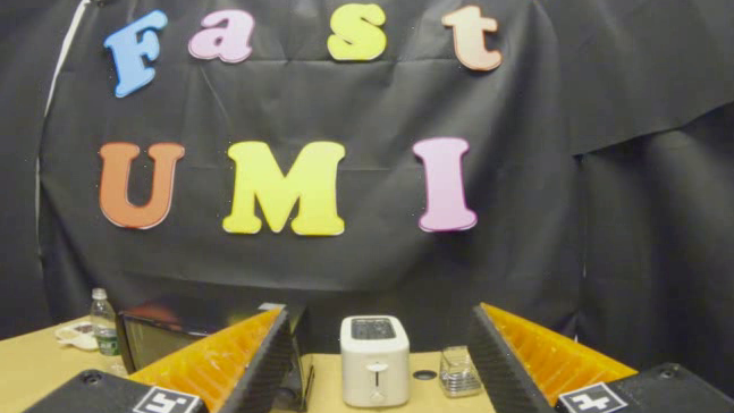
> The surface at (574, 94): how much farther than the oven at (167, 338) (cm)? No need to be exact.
approximately 45 centimetres
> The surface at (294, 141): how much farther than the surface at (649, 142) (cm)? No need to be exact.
approximately 35 centimetres
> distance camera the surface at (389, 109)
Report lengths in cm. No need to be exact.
approximately 104 centimetres
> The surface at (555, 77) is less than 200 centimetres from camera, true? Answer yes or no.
yes
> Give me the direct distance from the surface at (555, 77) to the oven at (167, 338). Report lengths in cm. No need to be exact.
approximately 133 centimetres
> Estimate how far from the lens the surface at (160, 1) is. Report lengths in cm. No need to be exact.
approximately 101 centimetres
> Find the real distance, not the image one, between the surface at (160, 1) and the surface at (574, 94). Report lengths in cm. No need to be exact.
approximately 153 centimetres
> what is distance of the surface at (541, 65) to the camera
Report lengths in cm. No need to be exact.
approximately 105 centimetres
